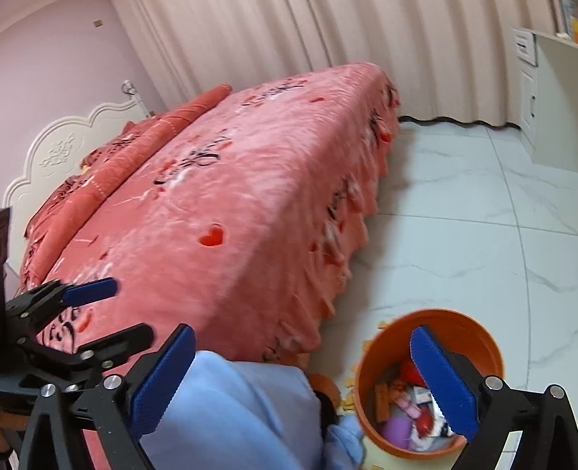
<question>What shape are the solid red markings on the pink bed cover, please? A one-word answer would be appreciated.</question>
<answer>Hearts</answer>
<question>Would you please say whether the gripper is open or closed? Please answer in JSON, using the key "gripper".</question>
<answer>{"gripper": "open"}</answer>
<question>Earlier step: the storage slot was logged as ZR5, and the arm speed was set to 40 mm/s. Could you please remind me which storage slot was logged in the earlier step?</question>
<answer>The storage slot was logged as ZR5.</answer>
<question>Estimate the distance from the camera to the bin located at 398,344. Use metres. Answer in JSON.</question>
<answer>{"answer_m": 0.427}</answer>
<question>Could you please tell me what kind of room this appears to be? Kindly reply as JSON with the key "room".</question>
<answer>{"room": "bedroom"}</answer>
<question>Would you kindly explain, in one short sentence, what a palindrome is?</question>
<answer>A palindrome is a word or phrase that reads the same forwards and backwards.</answer>
